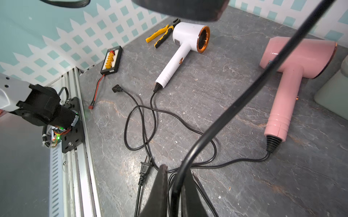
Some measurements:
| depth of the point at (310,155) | 23.0 centimetres |
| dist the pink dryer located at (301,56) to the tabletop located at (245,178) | 27.1 centimetres |
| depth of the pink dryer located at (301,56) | 26.2 centimetres |
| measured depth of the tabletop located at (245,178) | 23.9 centimetres |
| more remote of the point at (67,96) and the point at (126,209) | the point at (67,96) |
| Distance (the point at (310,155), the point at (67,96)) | 71.6 centimetres |
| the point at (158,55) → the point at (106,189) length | 43.0 centimetres |
